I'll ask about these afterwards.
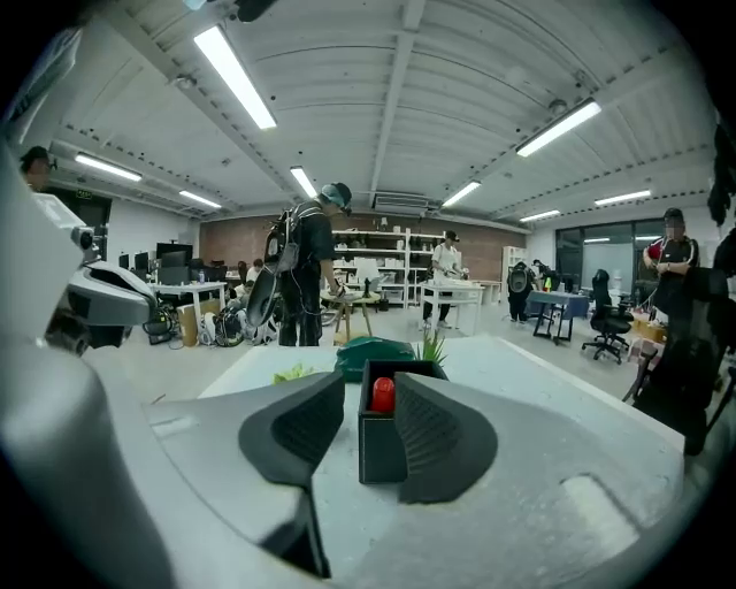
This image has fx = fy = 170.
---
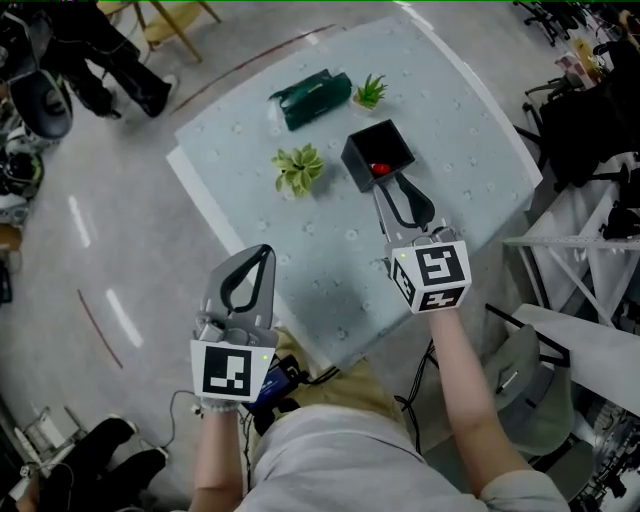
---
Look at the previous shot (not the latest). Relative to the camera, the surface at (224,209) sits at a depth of 13 ft.
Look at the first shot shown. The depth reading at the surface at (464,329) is 9 ft.
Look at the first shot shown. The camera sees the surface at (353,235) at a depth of 14 ft.
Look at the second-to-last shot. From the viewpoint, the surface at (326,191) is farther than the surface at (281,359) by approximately 3 ft.
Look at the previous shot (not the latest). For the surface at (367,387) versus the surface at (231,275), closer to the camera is the surface at (367,387).
